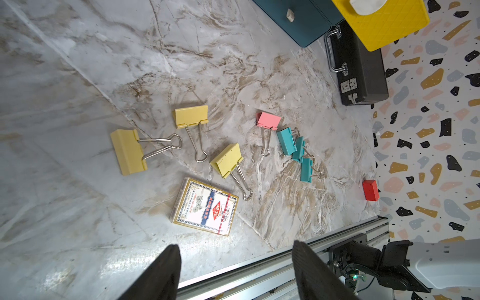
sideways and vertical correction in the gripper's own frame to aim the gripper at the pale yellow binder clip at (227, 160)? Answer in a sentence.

The alignment correction needed for the pale yellow binder clip at (227, 160) in the tool frame is 14 millimetres left and 39 millimetres down.

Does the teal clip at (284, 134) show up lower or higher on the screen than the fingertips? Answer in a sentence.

In the picture, the teal clip at (284, 134) appears higher than the fingertips.

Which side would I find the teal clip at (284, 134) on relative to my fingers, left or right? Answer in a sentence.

To reach the teal clip at (284, 134), the hand has to go right.

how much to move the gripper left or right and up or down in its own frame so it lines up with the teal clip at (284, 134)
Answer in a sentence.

The sideways and vertical offset from the gripper's axis to the teal clip at (284, 134) is 96 millimetres right and 30 millimetres down.

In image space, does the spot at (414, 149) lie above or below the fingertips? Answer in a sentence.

In the photo, the spot at (414, 149) is above the fingertips.

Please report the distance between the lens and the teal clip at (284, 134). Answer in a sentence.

The range from the camera to the teal clip at (284, 134) is 340 millimetres.

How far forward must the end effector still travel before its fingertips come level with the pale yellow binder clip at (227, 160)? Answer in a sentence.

Measured along the approach axis, the fingertips are short of the pale yellow binder clip at (227, 160) by 173 millimetres.

